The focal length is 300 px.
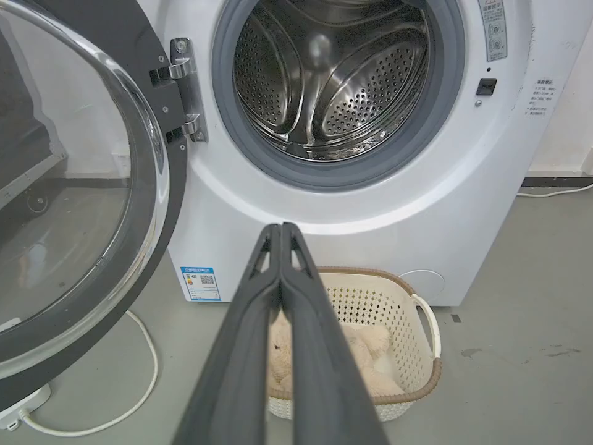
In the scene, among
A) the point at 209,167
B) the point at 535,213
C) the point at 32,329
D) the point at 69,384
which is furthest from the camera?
the point at 535,213

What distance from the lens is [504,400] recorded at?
0.54 m

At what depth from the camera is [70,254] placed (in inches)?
12.63

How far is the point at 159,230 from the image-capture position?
1.064 feet

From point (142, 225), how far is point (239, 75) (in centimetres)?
28.8

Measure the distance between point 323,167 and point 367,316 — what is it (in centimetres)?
32.0

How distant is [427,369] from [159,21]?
604 mm

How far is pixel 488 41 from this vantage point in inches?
14.61

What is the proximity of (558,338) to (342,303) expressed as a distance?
18.45 inches

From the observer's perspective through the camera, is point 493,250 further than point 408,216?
Yes

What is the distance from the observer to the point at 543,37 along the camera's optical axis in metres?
0.35

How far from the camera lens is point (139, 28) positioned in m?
0.31

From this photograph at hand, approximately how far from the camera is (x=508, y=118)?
0.41 metres

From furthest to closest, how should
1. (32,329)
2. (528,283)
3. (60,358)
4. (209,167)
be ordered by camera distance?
1. (528,283)
2. (209,167)
3. (60,358)
4. (32,329)

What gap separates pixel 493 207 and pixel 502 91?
187mm

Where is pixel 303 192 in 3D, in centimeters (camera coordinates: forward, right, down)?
(51.7, 1.0, -5.1)

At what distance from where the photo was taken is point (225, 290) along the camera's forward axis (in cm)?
64.7

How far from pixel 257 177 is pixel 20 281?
33.0 centimetres

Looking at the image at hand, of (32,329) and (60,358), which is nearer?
(32,329)

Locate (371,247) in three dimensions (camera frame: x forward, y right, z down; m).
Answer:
(0.560, 0.136, 0.047)

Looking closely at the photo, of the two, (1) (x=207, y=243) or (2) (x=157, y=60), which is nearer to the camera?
(2) (x=157, y=60)

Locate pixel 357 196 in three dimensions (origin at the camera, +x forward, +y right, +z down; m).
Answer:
(0.517, 0.102, -0.043)

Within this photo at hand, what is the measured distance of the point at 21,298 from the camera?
288 millimetres
